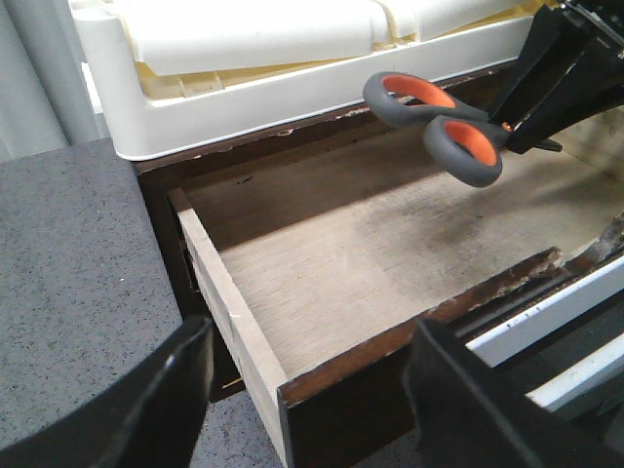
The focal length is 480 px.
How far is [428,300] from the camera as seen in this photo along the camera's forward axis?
0.959 feet

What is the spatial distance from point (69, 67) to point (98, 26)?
21.27 inches

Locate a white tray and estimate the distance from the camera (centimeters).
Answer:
[292,87], 26.9 centimeters

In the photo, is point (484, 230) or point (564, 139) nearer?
point (484, 230)

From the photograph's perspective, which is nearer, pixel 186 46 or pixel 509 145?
pixel 186 46

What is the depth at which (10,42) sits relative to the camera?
61.6cm

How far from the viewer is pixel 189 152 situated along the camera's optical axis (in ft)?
0.847

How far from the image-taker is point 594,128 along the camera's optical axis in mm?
375

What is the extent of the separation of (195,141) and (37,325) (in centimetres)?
30.0

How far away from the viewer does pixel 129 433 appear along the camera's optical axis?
0.216 ft

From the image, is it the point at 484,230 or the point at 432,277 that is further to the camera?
the point at 484,230

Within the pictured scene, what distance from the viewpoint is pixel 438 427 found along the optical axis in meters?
0.093

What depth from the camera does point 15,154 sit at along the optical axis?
692mm

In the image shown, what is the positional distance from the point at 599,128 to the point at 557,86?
0.137 m

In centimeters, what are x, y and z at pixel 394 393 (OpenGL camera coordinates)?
(3.3, -7.3, -19.7)

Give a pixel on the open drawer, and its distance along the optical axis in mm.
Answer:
(389, 244), 333 mm

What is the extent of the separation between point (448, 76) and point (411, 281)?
13.5 cm

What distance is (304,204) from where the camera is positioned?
0.371 meters

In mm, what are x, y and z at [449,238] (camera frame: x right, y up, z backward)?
(95, -16, -333)
